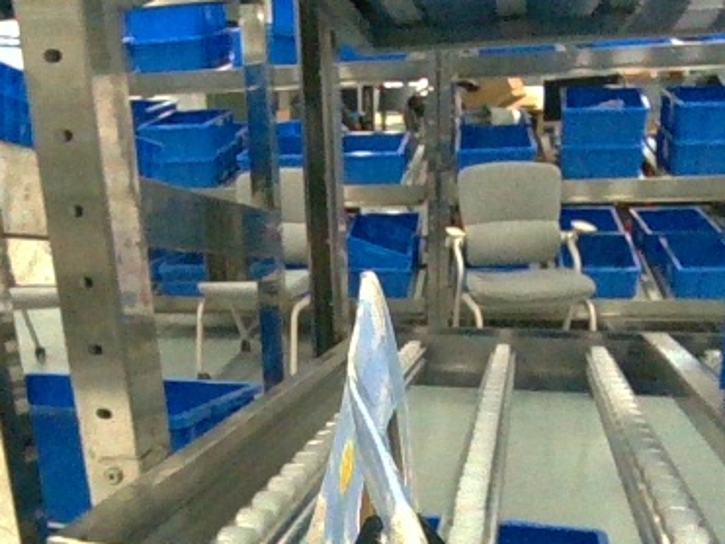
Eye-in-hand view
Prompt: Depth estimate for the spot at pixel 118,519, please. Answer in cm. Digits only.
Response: 50.5

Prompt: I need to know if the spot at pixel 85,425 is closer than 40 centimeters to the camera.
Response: No.

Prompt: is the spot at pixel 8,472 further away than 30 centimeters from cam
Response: Yes.

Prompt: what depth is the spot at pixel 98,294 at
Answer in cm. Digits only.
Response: 54.8

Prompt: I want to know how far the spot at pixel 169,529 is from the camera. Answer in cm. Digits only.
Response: 55.4

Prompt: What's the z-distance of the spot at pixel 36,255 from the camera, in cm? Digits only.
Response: 59.3

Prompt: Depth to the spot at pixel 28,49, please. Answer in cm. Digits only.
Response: 52.0

